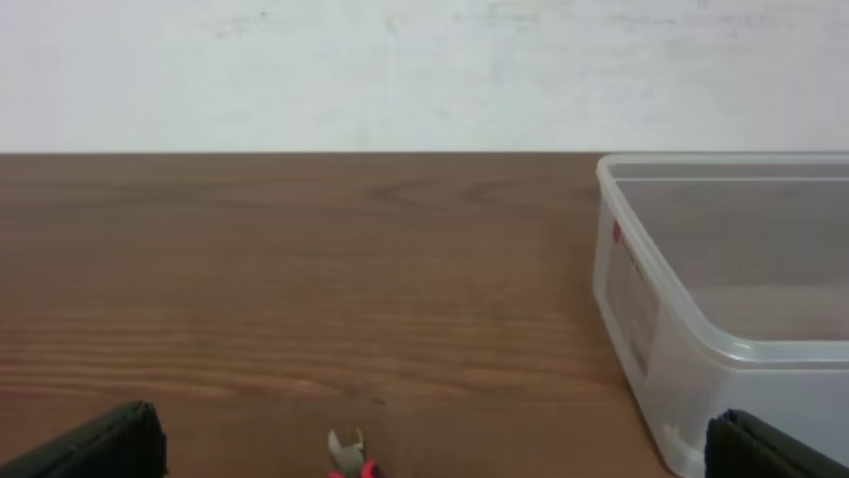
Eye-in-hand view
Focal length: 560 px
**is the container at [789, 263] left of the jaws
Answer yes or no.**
No.

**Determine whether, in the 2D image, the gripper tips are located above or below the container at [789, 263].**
Below.

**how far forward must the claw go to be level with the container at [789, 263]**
~283 mm.

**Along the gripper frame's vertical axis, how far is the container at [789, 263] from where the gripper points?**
Down 121 mm.

